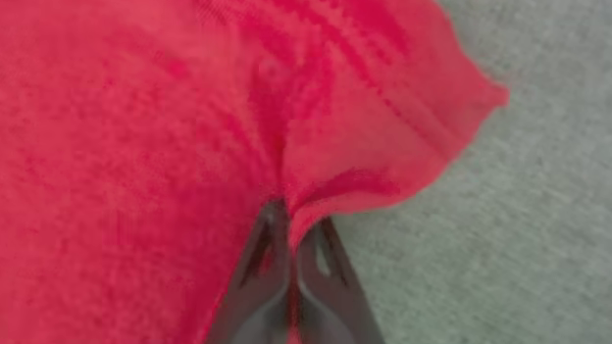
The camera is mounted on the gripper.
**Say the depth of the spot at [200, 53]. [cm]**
The depth is 10.2 cm.

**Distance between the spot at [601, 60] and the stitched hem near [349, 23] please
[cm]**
Straight line: 6.0 cm.

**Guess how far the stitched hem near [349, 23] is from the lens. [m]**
0.102 m.

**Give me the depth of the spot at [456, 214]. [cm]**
About 10.8 cm from the camera.

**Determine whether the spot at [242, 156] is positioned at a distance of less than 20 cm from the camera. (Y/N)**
Y.

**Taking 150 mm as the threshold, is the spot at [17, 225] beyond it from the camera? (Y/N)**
N.

